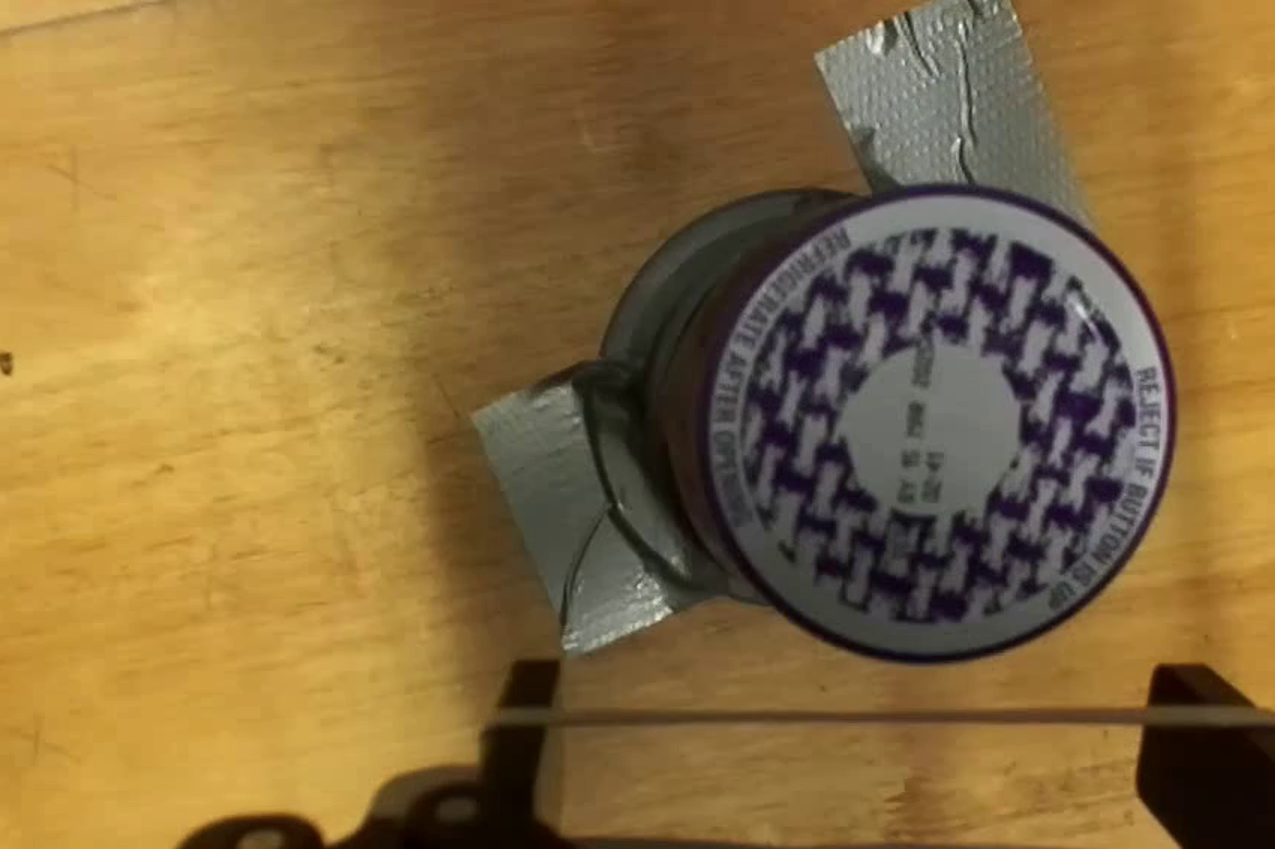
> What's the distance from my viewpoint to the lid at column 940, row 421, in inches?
Around 5.9 in.
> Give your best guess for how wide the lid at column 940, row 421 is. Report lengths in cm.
Looks like 6.4 cm.
